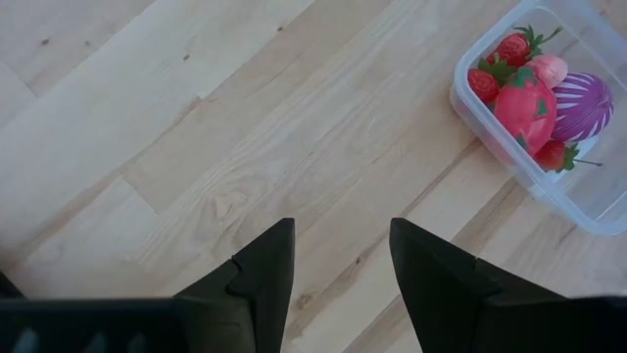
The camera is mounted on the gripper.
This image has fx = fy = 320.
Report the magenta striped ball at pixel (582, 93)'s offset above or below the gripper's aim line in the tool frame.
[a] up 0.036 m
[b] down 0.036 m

[a]

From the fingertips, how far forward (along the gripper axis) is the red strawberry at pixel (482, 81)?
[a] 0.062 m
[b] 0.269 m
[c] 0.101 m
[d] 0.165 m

[d]

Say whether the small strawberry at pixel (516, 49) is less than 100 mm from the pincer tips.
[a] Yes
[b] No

[b]

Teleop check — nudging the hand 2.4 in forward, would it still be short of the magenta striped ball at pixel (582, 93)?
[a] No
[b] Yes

[b]

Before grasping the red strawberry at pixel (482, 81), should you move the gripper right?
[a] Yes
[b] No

[a]

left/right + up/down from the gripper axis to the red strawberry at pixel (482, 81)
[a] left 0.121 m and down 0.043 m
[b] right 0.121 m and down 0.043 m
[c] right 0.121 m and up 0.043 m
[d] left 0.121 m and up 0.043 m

[c]

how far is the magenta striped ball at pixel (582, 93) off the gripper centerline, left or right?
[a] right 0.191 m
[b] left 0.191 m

[a]

